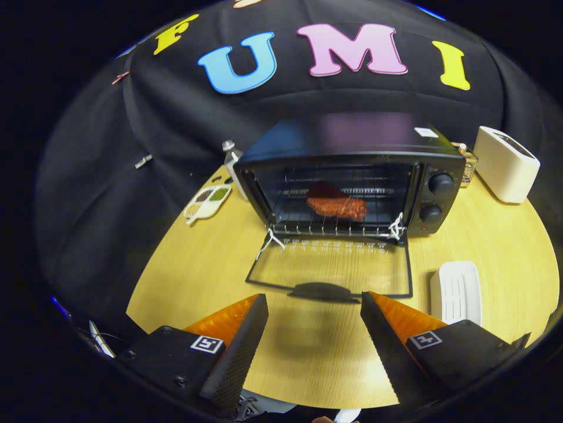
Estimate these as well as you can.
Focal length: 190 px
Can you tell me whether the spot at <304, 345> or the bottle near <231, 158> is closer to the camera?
the spot at <304, 345>
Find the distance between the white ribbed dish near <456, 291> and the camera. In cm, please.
16.3 centimetres
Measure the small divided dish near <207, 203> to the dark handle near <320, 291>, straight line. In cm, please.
42.3 centimetres
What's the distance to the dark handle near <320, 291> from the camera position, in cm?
26.4 centimetres
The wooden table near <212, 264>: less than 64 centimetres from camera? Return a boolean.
true
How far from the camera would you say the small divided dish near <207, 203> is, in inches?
21.2 inches
